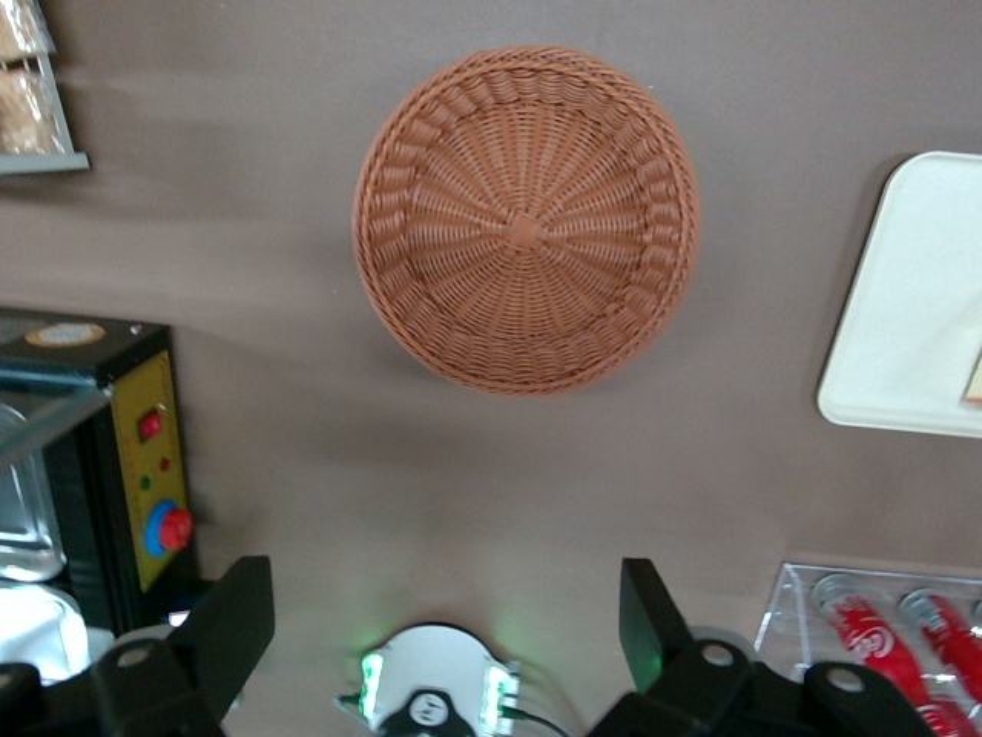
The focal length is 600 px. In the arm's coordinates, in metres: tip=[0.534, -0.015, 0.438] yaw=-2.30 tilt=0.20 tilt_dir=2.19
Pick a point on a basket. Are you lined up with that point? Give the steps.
Basket: at (525, 220)
Where the gripper would land: (498, 273)
Error right in the image ≈ 0.025 m
Error up in the image ≈ 0.049 m
Image right, in the arm's axes = (cos(yaw), sin(yaw)) = (cos(-2.30), sin(-2.30)) = (-0.666, -0.746)
Image up, in the arm's axes = (-sin(yaw), cos(yaw)) = (0.746, -0.666)
Move = error right * image right + error up * image up = 0.025 * (-0.666, -0.746) + 0.049 * (0.746, -0.666) = (0.020, -0.051) m
Target = tip + move = (0.534, -0.015) + (0.020, -0.051) = (0.554, -0.066) m
Distance to move = sqrt(0.020^2 + (-0.051)^2) = 0.055 m
Lined up (within 0.02 m)? 0.055 >= 0.02, so no
